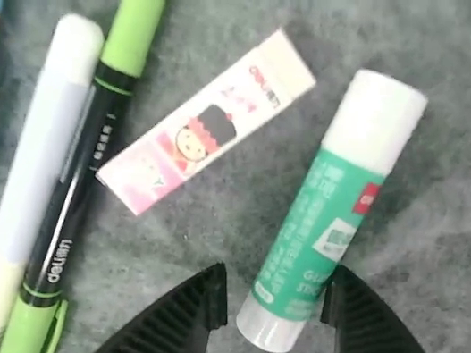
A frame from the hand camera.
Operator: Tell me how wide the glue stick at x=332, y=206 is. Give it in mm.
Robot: Looks like 19 millimetres.
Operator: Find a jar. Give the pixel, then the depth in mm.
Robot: I can't find the jar in this picture.
